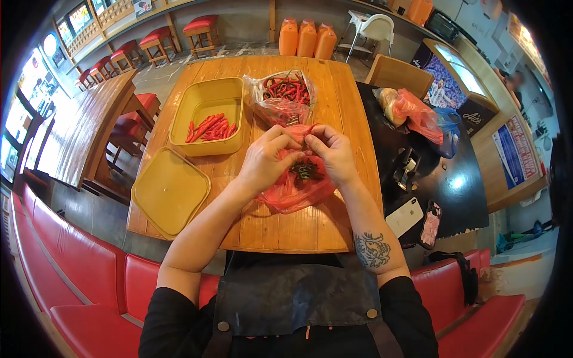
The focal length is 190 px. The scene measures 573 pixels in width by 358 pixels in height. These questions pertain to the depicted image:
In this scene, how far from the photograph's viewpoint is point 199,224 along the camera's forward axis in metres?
0.259

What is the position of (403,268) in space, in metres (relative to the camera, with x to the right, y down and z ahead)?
(0.226, 0.169, 0.265)

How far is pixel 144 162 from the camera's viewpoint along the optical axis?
37.0 centimetres

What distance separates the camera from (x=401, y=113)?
47.2 cm

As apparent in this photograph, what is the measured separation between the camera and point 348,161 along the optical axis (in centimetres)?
27.2

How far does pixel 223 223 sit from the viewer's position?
277mm

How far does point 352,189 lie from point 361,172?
13.4 cm

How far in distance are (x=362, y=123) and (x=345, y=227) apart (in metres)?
0.272

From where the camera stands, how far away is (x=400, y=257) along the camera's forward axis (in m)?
0.271

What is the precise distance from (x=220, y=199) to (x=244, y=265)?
27.0cm

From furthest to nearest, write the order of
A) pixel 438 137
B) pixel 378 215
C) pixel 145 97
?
pixel 145 97
pixel 438 137
pixel 378 215

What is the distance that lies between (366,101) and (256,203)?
549 mm

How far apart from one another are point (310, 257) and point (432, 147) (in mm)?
590

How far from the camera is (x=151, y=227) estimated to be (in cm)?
32.1

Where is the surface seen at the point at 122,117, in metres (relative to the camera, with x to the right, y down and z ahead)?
(-1.007, -0.386, 0.764)

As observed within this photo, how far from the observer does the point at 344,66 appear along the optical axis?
1.748ft

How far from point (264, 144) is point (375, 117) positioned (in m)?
0.514

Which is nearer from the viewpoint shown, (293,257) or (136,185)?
(136,185)

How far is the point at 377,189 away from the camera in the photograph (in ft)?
1.232

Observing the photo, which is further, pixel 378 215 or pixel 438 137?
pixel 438 137

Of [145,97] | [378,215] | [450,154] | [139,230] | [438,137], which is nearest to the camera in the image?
[378,215]

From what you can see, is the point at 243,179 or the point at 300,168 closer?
the point at 243,179

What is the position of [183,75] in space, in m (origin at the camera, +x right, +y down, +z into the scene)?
(-0.356, -0.367, 0.501)
